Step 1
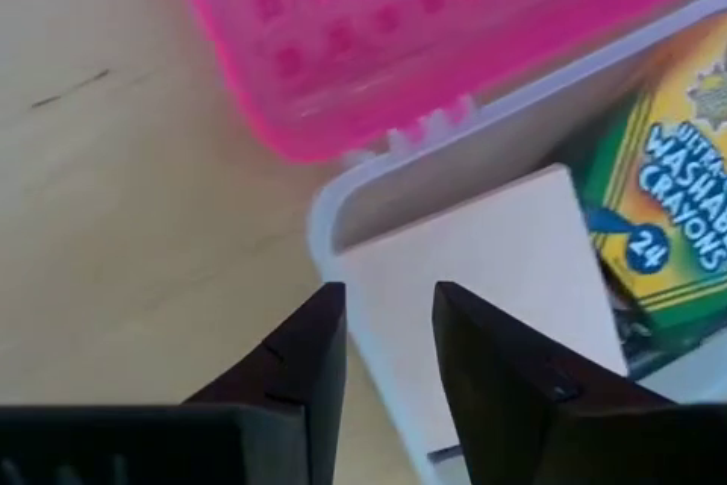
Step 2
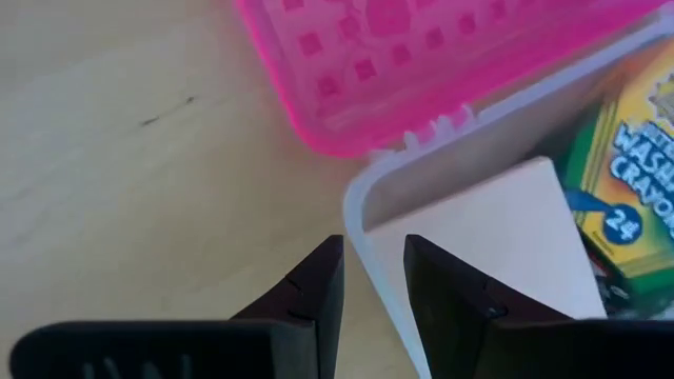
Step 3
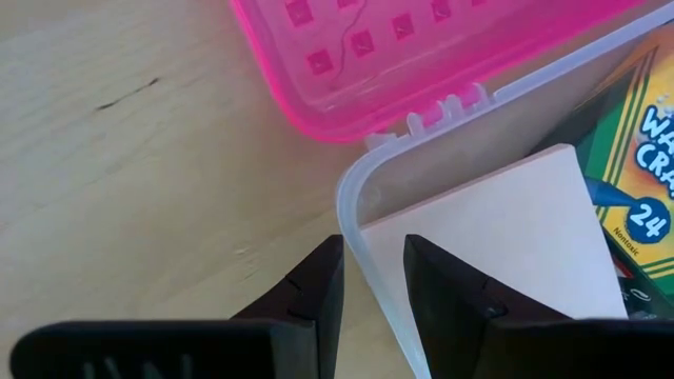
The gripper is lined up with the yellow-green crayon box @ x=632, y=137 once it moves 9.3 centimeters right and 3.3 centimeters up.
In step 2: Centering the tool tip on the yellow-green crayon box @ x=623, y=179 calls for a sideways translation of 10.2 centimeters right.
